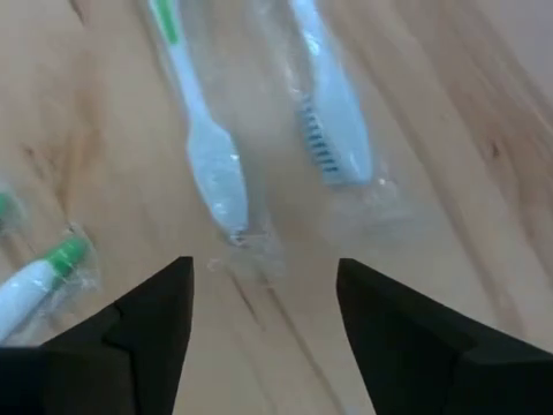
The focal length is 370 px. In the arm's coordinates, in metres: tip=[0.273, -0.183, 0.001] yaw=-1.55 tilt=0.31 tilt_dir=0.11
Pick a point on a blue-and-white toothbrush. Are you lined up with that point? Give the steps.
Blue-and-white toothbrush: pixel (211, 145)
Where the gripper would land: (264, 264)
Offset right in the picture: about -0.017 m
Offset up in the picture: about 0.038 m
Picture right, in the arm's axes = (cos(yaw), sin(yaw)) = (cos(-1.55), sin(-1.55)) = (0.021, -1.000)
Picture up, in the arm's axes = (-sin(yaw), cos(yaw)) = (1.000, 0.021)
Move = offset right * picture right + offset up * picture up = -0.017 * (0.021, -1.000) + 0.038 * (1.000, 0.021) = (0.038, 0.018) m
Target = tip + move = (0.273, -0.183) + (0.038, 0.018) = (0.311, -0.165) m
Distance to move = sqrt(0.038^2 + 0.018^2) = 0.042 m
Lined up (within 0.02 m)? 0.042 >= 0.02, so no
